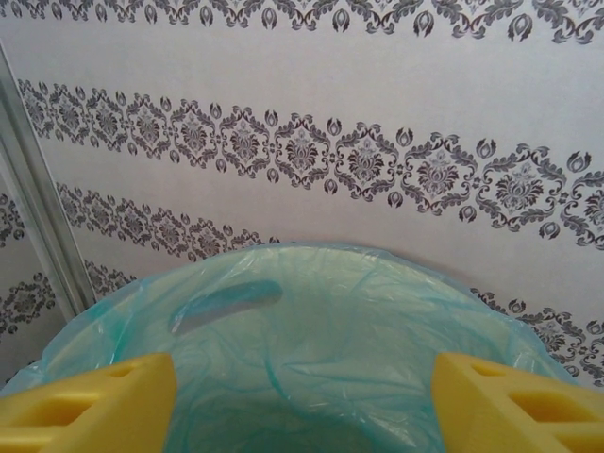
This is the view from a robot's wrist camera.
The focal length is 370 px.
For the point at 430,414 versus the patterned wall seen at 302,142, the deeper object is the patterned wall seen at 302,142.
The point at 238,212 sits 15.9 inches from the camera.
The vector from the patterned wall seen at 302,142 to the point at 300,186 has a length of 1.7 inches.
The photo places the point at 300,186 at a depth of 14.0 inches.
